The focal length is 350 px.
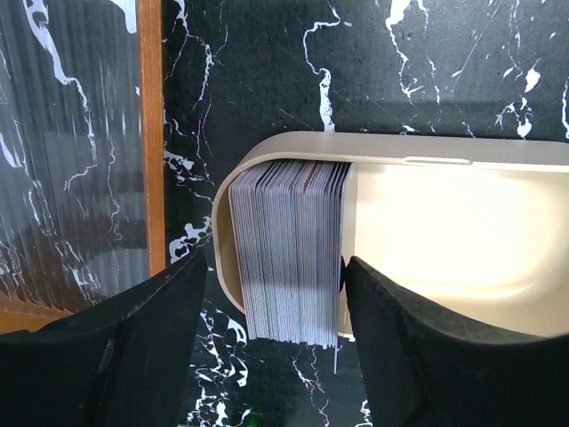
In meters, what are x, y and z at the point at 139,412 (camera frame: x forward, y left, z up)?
(0.081, 0.032, -0.046)

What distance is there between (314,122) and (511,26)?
0.301ft

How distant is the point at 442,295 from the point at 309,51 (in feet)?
0.511

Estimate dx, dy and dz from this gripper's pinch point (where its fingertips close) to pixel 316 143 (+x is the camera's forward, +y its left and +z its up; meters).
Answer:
(0.006, -0.019, 0.051)

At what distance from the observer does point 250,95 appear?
0.578ft

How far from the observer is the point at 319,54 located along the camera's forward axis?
162mm

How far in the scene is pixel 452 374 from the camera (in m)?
0.057

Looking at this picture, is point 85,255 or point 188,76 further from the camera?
point 85,255

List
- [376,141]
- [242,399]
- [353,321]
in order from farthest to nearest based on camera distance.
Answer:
[242,399] > [376,141] > [353,321]

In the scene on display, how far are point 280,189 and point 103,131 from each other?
12.6 cm

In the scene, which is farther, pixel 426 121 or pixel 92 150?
pixel 92 150

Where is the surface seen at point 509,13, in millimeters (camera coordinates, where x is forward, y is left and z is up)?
(142, -96, 84)

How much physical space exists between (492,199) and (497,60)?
0.066 metres

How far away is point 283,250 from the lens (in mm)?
146

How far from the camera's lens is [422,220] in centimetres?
18.8

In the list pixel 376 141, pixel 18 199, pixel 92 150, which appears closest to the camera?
pixel 376 141

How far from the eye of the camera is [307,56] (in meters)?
0.163

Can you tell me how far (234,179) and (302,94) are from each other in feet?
0.200

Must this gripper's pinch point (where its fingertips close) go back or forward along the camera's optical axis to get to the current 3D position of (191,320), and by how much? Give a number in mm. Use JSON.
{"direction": "back", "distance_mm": 24}

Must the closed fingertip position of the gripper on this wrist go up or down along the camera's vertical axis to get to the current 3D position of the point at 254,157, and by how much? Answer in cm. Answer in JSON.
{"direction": "up", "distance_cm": 4.3}

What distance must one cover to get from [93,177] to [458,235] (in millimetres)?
217

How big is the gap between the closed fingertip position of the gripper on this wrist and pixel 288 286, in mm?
15

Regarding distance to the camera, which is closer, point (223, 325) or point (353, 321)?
point (353, 321)

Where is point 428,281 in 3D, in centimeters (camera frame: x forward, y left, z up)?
(20.5, -8.9, -3.9)

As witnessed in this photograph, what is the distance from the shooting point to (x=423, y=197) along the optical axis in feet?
0.595

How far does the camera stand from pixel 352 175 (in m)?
0.154

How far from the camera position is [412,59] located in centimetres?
15.6
